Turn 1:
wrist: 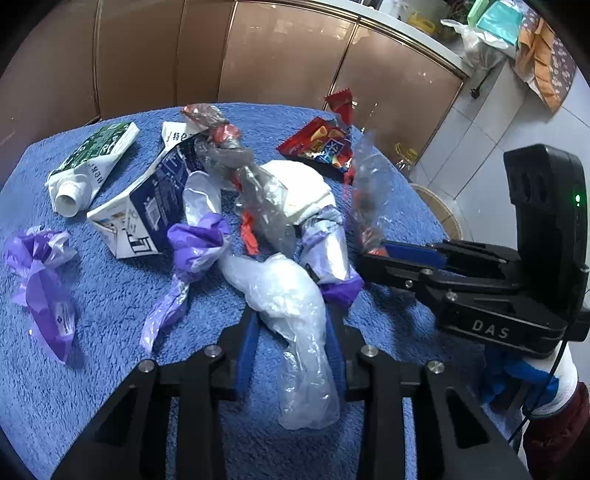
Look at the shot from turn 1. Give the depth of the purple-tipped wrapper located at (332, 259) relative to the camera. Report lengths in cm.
around 12.9 cm
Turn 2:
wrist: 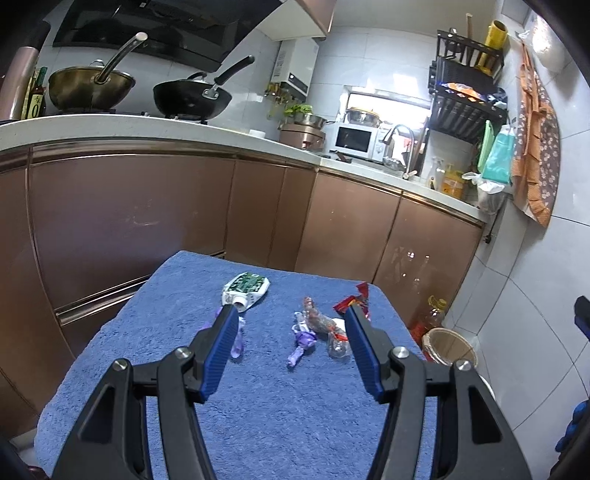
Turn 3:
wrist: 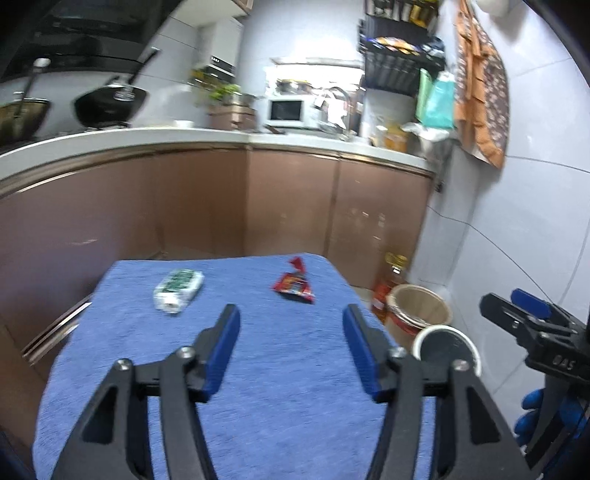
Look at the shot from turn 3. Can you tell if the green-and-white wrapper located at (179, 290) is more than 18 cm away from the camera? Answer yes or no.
yes
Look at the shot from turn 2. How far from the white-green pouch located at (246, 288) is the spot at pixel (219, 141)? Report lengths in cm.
around 39.1 cm
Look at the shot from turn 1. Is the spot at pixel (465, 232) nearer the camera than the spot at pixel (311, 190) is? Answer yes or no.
no
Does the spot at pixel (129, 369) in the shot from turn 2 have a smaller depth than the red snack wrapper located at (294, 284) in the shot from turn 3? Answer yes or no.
yes
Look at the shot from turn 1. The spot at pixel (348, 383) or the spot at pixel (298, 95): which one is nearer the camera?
the spot at pixel (348, 383)
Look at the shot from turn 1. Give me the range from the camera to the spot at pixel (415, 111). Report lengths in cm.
around 65.7 cm
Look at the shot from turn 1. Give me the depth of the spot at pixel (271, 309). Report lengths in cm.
around 10.2 cm
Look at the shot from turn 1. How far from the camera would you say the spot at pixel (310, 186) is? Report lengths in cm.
around 15.5 cm
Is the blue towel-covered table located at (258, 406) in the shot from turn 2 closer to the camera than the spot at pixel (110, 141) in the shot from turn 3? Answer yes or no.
yes
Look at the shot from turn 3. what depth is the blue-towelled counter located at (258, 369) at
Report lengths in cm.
around 28.7 cm
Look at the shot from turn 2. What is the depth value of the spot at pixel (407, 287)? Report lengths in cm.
around 102.4 cm
